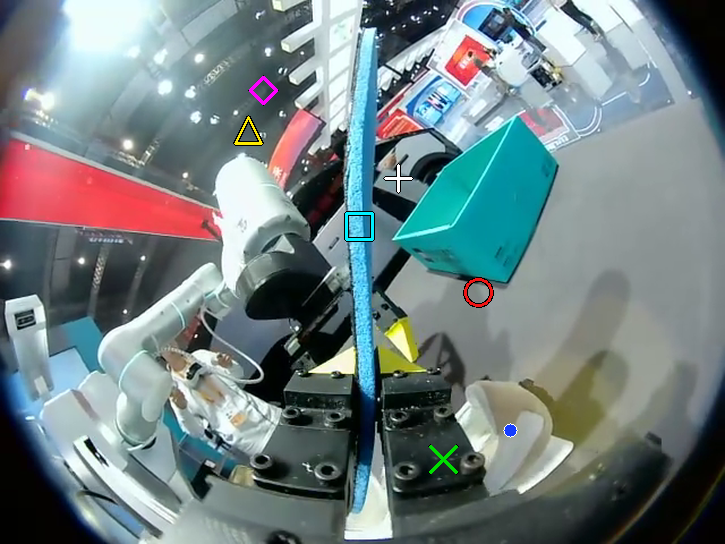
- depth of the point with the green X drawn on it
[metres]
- Approximately 0.048 meters
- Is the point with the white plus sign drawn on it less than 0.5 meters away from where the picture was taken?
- Nope
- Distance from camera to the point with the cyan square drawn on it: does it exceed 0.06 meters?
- Yep
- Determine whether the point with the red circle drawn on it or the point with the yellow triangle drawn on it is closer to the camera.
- The point with the red circle drawn on it
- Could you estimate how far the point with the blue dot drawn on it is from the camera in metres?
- Approximately 0.106 meters
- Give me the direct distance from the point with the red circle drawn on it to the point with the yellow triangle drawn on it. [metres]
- Approximately 6.385 meters
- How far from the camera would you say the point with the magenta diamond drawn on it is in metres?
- Approximately 4.265 meters
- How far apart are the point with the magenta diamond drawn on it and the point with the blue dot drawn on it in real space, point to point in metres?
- Approximately 6.453 meters
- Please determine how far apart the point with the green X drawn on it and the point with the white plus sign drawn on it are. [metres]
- Approximately 0.787 meters
